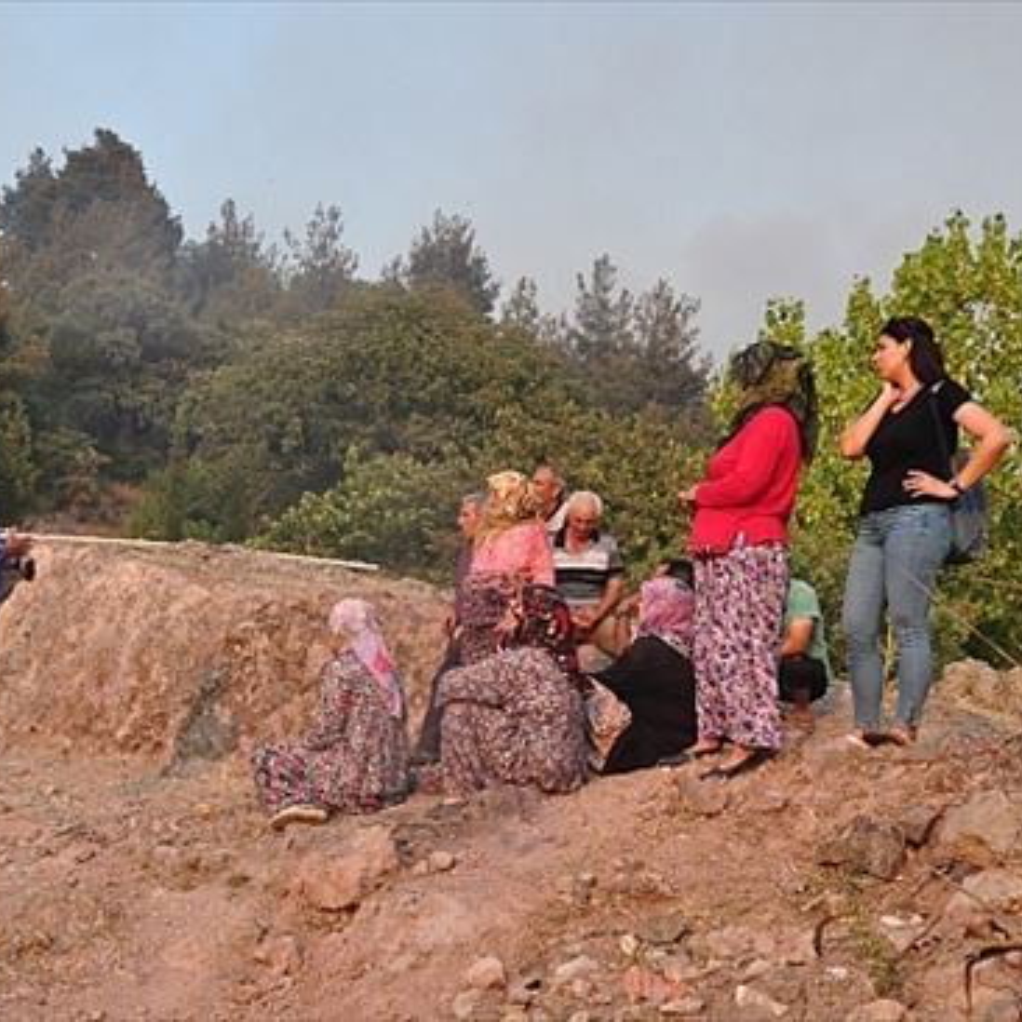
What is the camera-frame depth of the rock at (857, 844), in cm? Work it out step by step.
Opposite edges: (818, 848), (908, 848)
Actual span across the line of sight ≈ 24.7 cm
Span in the image = 908 − 818 = 90 px
Focal length ≈ 2420 px
Depth = focal length × actual span ÷ span in the image = 2420 × 24.7 ÷ 90 = 664.2 cm
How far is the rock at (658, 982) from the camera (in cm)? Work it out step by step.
Opposite edges: (621, 979), (688, 989)
Actual span across the line of sight ≈ 17.6 cm
Span in the image = √((688 − 621)² + (989 − 979)²) = 68 px
Depth = focal length × actual span ÷ span in the image = 2420 × 17.6 ÷ 68 = 626.4 cm
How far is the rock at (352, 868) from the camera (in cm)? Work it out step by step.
Opposite edges: (294, 893), (395, 836)
Actual span across the line of sight ≈ 34.1 cm
Span in the image = √((395 − 294)² + (893 − 836)²) = 116 px
Depth = focal length × actual span ÷ span in the image = 2420 × 34.1 ÷ 116 = 711.4 cm
